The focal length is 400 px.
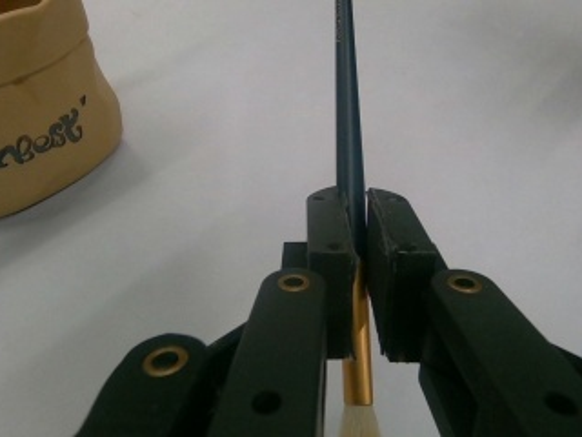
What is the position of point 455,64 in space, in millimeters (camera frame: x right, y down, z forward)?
(114, -106, 265)

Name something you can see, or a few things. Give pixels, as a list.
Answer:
- paintbrush (348, 117)

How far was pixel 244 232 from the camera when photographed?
0.584ft

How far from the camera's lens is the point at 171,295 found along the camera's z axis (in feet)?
0.523

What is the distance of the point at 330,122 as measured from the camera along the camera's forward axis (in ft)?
0.726

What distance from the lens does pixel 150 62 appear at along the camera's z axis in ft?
0.753

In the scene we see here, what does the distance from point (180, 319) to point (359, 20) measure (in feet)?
0.776

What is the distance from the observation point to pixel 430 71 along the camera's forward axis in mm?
258

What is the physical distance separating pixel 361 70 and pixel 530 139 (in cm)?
11.4

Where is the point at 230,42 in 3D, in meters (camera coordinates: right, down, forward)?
(-0.038, -0.109, 0.248)

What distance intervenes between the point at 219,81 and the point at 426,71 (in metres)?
0.136

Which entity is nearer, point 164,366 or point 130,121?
point 164,366

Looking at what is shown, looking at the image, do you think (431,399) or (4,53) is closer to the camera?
(431,399)

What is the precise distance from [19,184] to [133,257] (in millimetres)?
50

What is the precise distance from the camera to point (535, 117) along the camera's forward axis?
0.246 metres

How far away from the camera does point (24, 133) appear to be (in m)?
0.143

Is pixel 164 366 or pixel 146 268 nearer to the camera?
pixel 164 366

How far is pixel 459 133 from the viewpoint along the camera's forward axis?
229 millimetres
